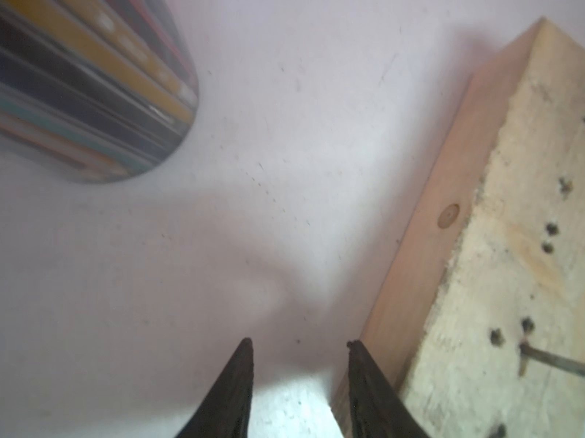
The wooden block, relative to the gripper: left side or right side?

right

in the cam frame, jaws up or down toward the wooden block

up

